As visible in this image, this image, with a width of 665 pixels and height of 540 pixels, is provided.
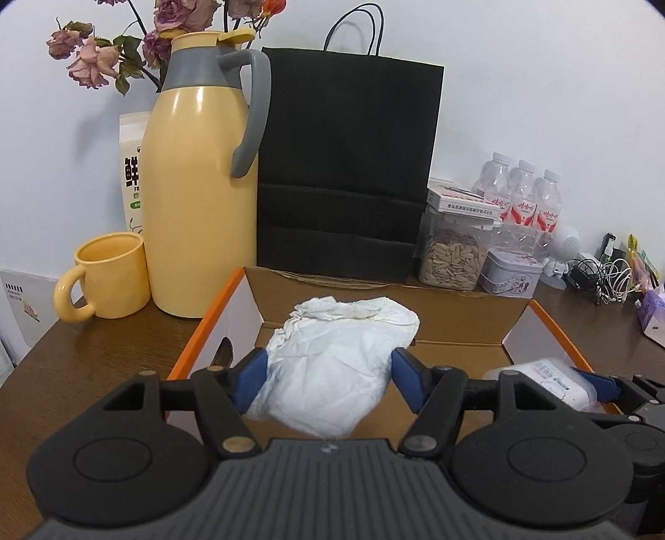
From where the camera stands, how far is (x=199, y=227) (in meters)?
0.29

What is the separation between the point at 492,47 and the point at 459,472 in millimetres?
632

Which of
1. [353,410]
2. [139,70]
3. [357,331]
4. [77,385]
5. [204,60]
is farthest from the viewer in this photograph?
[139,70]

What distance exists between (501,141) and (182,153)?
0.53 m

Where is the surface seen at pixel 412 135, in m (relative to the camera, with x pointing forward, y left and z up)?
(0.377, -0.108, 0.191)

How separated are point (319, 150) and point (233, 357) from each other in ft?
0.95

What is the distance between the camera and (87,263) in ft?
0.87

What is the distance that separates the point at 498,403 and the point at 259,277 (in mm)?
262

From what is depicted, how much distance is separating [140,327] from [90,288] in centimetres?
7.8

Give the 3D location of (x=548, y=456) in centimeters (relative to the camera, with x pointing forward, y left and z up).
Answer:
(4.6, -4.6, -3.8)

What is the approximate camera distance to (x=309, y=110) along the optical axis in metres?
0.38

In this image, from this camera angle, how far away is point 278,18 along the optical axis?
38.2 centimetres

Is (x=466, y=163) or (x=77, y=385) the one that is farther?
(x=466, y=163)

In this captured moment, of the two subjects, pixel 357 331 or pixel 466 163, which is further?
pixel 466 163

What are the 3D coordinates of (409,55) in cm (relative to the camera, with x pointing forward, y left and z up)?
(41.5, -13.1, 37.6)

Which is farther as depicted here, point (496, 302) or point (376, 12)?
point (376, 12)

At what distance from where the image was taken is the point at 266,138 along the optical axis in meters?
0.39

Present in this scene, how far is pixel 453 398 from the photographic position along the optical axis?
0.08 metres

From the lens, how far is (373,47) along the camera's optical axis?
40.9 centimetres

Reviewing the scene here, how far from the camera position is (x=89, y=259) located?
0.30 metres

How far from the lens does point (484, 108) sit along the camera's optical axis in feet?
1.48

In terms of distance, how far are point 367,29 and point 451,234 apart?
373 millimetres

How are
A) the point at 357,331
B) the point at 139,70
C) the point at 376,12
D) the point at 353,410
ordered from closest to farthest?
the point at 353,410
the point at 357,331
the point at 139,70
the point at 376,12
